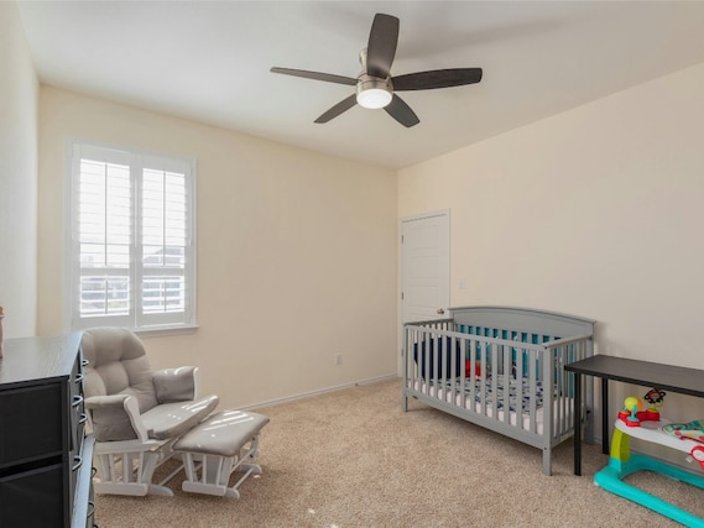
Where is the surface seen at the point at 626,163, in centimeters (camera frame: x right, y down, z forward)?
(199, -73, 264)

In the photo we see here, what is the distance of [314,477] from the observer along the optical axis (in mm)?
2337

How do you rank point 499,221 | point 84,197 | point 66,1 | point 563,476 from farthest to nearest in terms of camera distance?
point 499,221 > point 84,197 > point 563,476 > point 66,1

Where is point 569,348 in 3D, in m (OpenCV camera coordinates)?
(1.57, 0.61, 2.64)

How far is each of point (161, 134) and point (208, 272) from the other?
3.99 feet

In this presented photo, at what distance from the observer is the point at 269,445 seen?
9.10 ft

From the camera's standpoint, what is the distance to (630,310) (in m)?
2.62

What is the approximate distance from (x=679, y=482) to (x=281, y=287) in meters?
3.29

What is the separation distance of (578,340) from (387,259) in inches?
92.4

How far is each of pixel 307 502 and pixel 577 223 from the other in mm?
2779

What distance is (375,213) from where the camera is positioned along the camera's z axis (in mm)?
4464

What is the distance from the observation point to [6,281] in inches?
67.7

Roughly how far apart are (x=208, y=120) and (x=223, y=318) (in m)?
1.75

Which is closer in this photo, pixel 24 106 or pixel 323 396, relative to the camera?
pixel 24 106

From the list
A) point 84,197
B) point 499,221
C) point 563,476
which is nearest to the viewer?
point 563,476

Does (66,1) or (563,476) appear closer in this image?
(66,1)

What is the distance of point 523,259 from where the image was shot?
330cm

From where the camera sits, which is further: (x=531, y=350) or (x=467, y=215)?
(x=467, y=215)

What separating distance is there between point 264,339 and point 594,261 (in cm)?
294

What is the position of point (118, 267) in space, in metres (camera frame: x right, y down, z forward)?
(-1.83, 0.03, 2.93)

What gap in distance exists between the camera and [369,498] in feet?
6.93

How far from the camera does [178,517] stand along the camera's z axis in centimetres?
198

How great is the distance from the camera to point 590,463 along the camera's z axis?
246 cm
